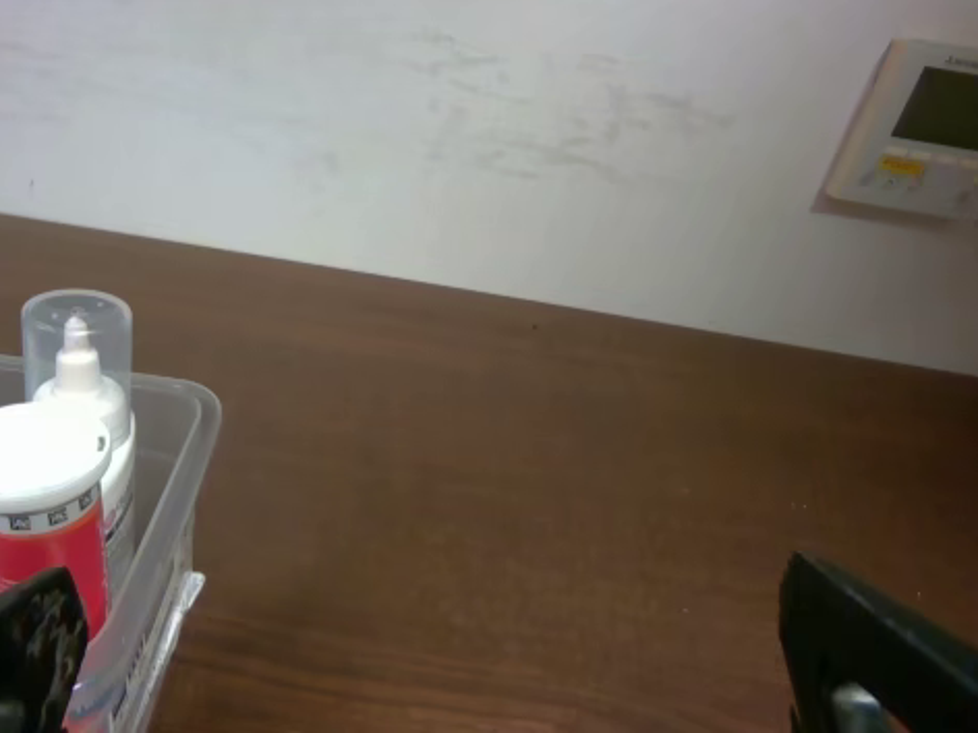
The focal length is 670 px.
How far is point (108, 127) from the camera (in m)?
0.57
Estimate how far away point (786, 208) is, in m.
0.57
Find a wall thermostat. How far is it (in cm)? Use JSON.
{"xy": [945, 119], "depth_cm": 51.4}
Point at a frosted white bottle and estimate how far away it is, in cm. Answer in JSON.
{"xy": [81, 384], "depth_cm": 20.0}
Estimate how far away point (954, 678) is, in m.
0.06
